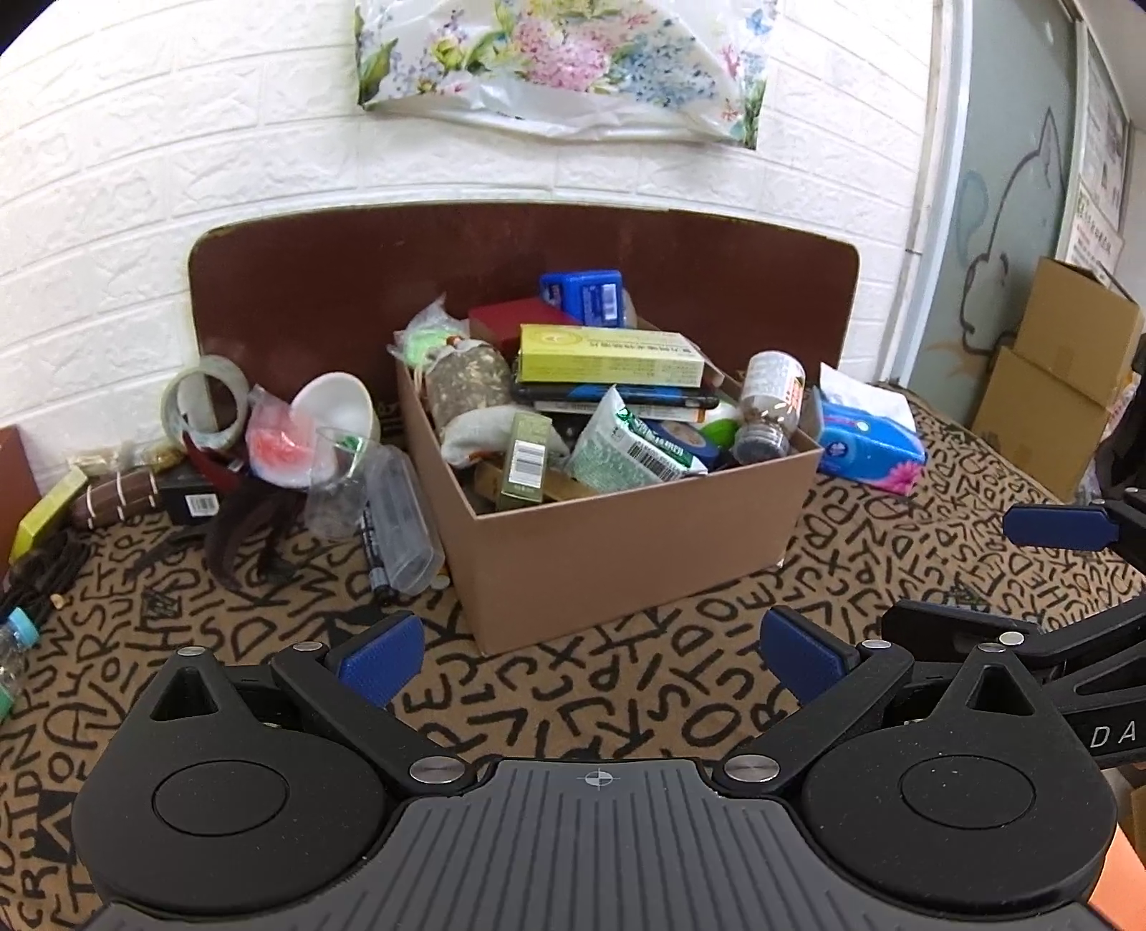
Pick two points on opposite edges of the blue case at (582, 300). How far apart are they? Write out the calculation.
True span ≈ 6.6 cm
Edges: (547, 302), (622, 298)
Span in the image = √((622 − 547)² + (302 − 298)²) = 75 px
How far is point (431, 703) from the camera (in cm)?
29.9
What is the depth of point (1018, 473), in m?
0.620
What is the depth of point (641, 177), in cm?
54.2
